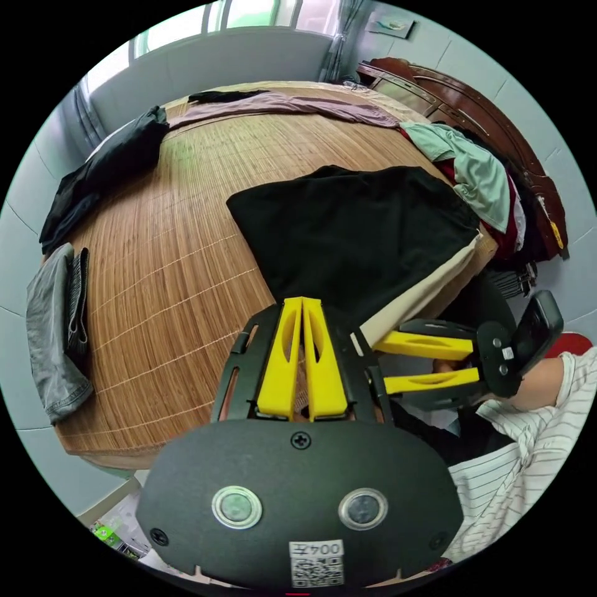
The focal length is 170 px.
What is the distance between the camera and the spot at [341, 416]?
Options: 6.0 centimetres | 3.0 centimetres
6.0 centimetres
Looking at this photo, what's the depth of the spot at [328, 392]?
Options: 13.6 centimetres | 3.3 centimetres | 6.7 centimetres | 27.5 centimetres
6.7 centimetres
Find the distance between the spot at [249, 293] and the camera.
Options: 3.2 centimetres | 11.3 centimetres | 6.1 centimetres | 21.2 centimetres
21.2 centimetres
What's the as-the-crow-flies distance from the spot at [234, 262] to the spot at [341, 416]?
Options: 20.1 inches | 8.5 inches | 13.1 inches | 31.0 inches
8.5 inches
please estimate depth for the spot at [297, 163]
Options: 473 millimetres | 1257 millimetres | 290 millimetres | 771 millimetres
290 millimetres
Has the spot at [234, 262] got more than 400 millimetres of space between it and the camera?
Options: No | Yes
No
